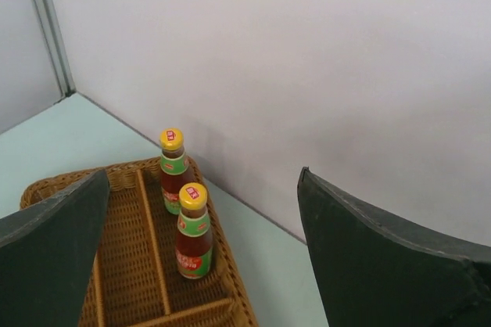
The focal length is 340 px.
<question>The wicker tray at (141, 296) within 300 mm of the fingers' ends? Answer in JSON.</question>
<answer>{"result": false}</answer>
